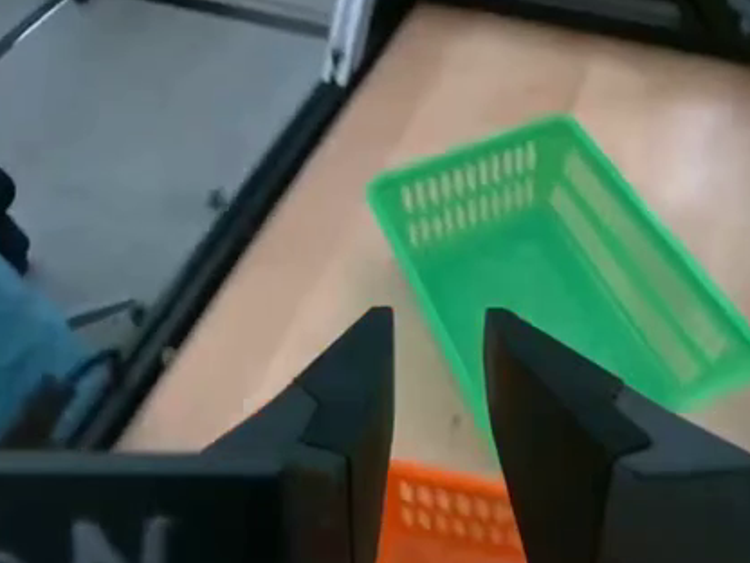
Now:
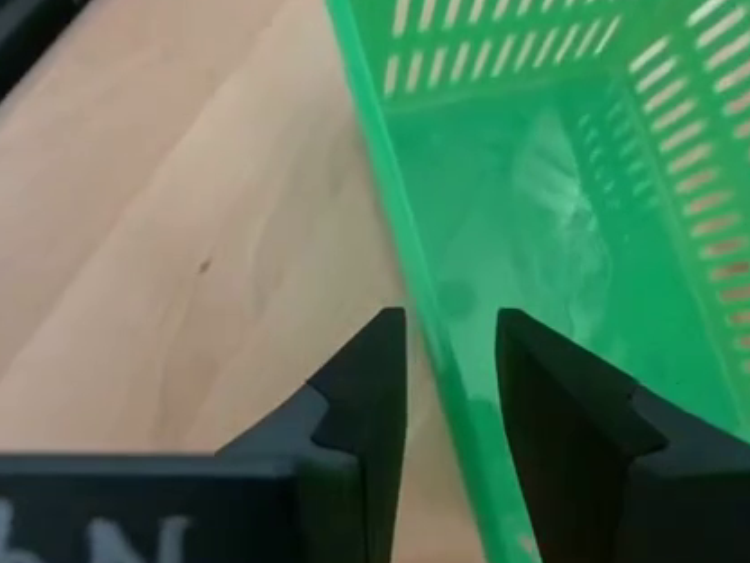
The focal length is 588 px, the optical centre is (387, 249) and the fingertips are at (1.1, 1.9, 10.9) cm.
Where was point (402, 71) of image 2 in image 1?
[418, 232]
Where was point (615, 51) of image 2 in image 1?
[539, 196]
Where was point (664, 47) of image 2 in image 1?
[560, 190]
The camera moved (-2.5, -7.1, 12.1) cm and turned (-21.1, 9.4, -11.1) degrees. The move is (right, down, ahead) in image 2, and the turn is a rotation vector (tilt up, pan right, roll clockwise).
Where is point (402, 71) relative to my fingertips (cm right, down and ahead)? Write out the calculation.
Match in image 1: (418, 232)
Lens distortion: small
Corrected for the turn = (418, 232) rotated by (21.1, -9.4, 11.1) degrees = (345, 0)
Disparity in y = 0 - 71 = -71 px
Pixels from centre = 0 - 249 = -249 px
Depth = (focal length * move down - pixels from centre * move ahead) / disparity = (588 * (-7.1) - (-249) * 12.1) / (-71) = (-4174.8 - (-3012.9)) / (-71) = -1161.9 / (-71) = 16.4 cm
Right of the camera = (x - centre x) * depth / focal length = (402 - 387) * 16.4 / 588 = 0.4 cm
Down from the camera = (y - centre y) * depth / focal length = (71 - 249) * 16.4 / 588 = -5.0 cm
Offset = (right, down, depth) - fingertips = (0.4, -5.0, 16.4) - (1.1, 1.9, 10.9) = (-0.7, -6.9, 5.5) cm
Between the fingers? no
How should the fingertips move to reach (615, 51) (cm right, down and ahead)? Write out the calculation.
Match in image 1: (539, 196)
Lens distortion: small
Corrected for the turn = (539, 196) rotated by (21.1, -9.4, 11.1) degrees = (479, -10)
Disparity in x = 479 - 615 = -136 px
Pixels from centre = 479 - 387 = 92 px
Depth = (focal length * move right - pixels from centre * move ahead) / disparity = (588 * (-2.5) - 92 * 12.1) / (-136) = (-1470 - 1113.2) / (-136) = -2583.2 / (-136) = 19.0 cm
Right of the camera = (x - centre x) * depth / focal length = (615 - 387) * 19.0 / 588 = 7.4 cm
Down from the camera = (y - centre y) * depth / focal length = (51 - 249) * 19.0 / 588 = -6.4 cm
Offset = (right, down, depth) - fingertips = (7.4, -6.4, 19.0) - (1.1, 1.9, 10.9) = (6.3, -8.3, 8.1) cm
Between the fingers? no
